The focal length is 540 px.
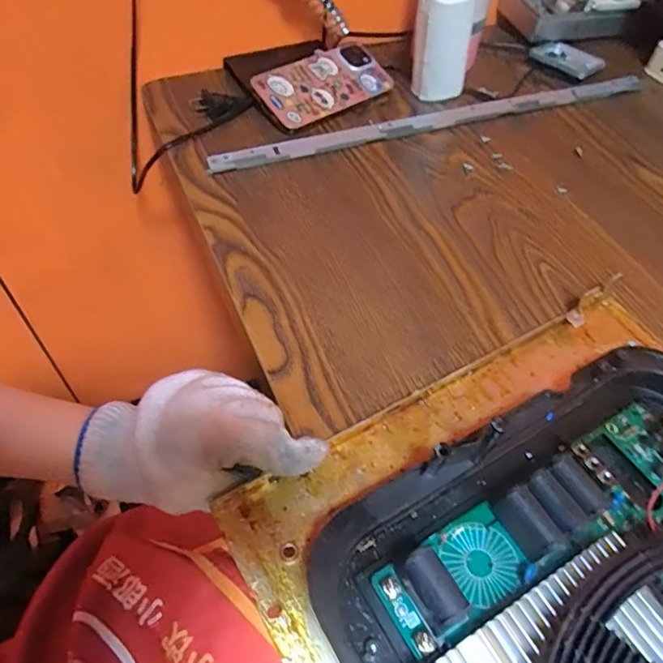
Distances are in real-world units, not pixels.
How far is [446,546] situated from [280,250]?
251 millimetres

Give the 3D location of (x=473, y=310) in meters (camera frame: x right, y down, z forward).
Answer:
(0.108, -0.016, 0.407)

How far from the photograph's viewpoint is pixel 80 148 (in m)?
0.651

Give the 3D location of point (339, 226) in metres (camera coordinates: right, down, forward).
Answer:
(0.006, -0.087, 0.446)

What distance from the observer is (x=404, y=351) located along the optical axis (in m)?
0.383

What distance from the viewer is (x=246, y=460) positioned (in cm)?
29.0

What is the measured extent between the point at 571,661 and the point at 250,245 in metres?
0.340

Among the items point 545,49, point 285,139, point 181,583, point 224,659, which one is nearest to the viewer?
point 224,659

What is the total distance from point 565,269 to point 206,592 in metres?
0.372

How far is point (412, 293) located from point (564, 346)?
0.380 ft

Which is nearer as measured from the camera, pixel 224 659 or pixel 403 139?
pixel 224 659

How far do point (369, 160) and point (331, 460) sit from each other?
11.63 inches

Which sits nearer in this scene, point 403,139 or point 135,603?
point 135,603

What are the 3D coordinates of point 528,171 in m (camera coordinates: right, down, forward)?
(0.184, -0.149, 0.501)

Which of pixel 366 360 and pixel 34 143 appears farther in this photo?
pixel 34 143

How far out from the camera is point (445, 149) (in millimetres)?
515

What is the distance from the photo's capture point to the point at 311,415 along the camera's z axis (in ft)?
1.137

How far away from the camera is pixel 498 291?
418 mm

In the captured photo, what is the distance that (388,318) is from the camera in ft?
1.317

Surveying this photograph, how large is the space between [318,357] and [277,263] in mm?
92

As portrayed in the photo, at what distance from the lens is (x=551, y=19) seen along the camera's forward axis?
61.0 centimetres

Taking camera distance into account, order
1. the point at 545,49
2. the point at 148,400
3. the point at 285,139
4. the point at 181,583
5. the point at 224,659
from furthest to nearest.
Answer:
the point at 545,49 → the point at 285,139 → the point at 181,583 → the point at 224,659 → the point at 148,400

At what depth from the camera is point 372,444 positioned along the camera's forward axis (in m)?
0.336
